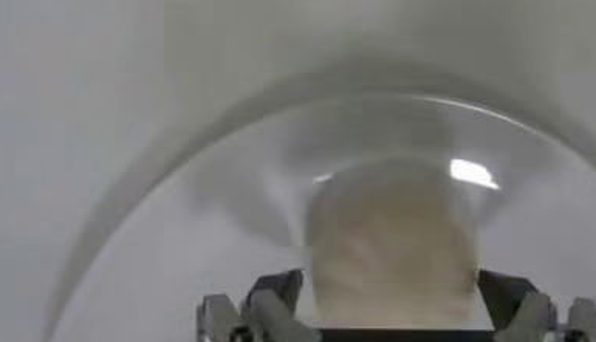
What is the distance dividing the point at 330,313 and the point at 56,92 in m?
0.17

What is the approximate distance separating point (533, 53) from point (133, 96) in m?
0.20

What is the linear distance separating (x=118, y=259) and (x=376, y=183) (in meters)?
0.13

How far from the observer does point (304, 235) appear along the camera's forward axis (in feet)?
0.83

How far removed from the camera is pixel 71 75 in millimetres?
256

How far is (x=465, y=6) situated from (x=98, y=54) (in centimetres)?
18.5

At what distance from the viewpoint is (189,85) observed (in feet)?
0.84

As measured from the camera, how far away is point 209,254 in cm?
24.8

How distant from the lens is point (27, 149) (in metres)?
0.26

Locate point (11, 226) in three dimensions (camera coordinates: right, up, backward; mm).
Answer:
(-130, -25, -253)

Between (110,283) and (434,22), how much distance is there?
20.3cm

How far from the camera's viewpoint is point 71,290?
252 millimetres

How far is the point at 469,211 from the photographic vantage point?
248 millimetres

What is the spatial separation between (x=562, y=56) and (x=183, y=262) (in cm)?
22.2

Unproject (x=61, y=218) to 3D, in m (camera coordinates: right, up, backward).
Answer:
(-0.109, -0.022, -0.253)

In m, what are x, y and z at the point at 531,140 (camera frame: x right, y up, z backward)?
(0.122, 0.016, -0.250)

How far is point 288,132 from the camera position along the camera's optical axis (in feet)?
0.81

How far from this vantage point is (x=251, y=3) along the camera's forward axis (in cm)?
25.6
